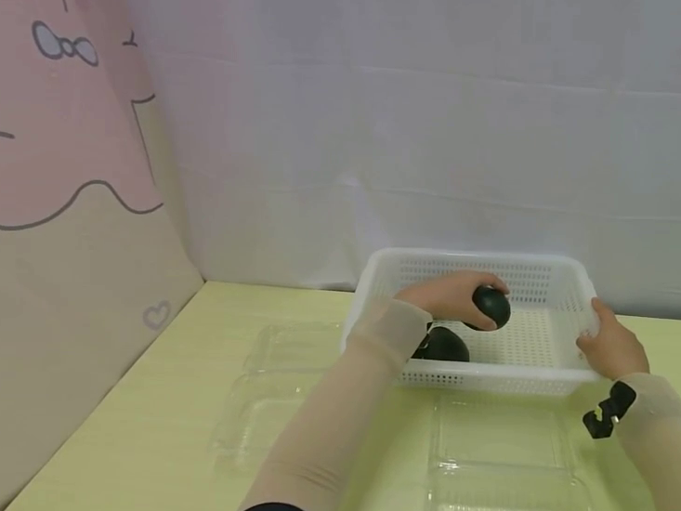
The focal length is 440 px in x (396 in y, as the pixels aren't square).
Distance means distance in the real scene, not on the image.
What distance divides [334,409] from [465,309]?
0.184 metres

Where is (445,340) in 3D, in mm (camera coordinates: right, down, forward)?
(148, 134, 615)

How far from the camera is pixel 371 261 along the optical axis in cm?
70.6

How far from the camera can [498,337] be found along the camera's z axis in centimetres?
66.6

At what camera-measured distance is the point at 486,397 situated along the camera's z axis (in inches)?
22.50

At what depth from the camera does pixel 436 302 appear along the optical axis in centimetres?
46.4

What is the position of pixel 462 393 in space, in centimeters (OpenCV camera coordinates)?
(16.4, 20.7, 57.8)

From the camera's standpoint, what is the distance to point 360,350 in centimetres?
44.4

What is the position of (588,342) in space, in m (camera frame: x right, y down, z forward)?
(0.306, 0.121, 0.503)

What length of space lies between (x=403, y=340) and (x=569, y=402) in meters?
0.280

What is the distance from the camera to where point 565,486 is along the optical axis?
1.528 feet

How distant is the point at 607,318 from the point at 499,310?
13.8cm

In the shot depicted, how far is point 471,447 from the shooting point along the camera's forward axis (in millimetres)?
523

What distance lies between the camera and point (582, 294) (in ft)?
1.904

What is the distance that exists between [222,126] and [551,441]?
66.5 cm

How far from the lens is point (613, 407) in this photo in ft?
1.365
